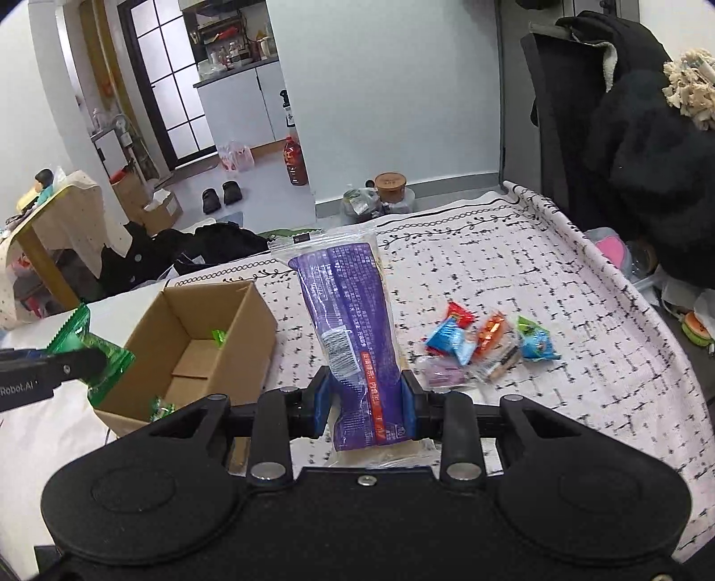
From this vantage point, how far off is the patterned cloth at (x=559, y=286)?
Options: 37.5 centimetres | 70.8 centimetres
37.5 centimetres
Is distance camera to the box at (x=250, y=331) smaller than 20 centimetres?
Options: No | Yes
No
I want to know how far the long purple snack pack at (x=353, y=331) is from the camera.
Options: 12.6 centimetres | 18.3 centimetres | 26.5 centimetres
12.6 centimetres
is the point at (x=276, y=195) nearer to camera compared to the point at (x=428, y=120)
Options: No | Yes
No
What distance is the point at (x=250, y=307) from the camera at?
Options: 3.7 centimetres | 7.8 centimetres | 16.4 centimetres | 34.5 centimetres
34.5 centimetres
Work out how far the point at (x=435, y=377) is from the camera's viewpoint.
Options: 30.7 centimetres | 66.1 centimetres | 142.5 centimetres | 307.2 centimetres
30.7 centimetres
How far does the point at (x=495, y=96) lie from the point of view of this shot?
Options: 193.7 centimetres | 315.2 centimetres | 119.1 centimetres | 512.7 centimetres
119.1 centimetres
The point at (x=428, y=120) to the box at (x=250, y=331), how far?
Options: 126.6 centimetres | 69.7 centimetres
126.6 centimetres
